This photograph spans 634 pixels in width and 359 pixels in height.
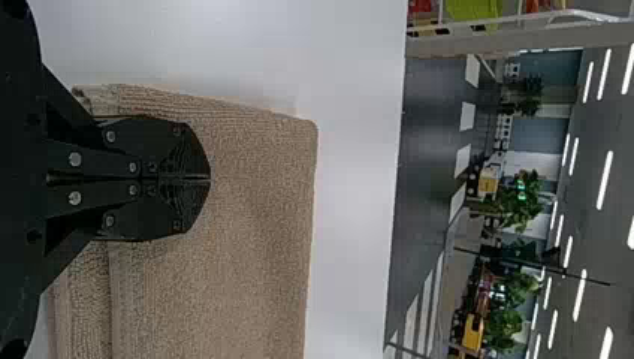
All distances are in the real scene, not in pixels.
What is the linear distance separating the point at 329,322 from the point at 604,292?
292.28 inches

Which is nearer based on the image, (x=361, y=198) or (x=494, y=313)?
(x=361, y=198)

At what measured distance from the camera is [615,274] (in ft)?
17.556

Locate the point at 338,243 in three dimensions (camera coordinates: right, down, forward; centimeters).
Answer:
(2.7, 8.2, 40.9)

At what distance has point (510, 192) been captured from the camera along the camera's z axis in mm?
8161

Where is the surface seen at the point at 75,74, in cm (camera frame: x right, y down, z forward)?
(-11.4, -4.9, 15.1)

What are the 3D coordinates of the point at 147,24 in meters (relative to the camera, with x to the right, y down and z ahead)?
(-0.093, -0.084, 0.175)

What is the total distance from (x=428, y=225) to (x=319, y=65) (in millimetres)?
4851

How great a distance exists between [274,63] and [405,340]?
16.305 feet

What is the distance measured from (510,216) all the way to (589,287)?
2.152 metres

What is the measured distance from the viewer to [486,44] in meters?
2.185

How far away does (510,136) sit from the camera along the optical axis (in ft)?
37.975

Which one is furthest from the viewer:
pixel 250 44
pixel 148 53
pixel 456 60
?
pixel 456 60

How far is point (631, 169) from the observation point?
5.417 metres

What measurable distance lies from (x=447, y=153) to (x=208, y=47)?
18.552ft

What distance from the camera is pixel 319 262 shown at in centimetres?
37.4

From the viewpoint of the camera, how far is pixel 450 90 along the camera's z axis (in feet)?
16.378

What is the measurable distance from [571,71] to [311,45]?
45.326ft

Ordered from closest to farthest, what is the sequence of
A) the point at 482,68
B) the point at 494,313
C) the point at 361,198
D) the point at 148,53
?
the point at 148,53 → the point at 361,198 → the point at 482,68 → the point at 494,313

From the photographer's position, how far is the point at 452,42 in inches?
86.93

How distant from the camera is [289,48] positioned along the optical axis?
279 mm

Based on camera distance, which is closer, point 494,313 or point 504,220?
point 504,220
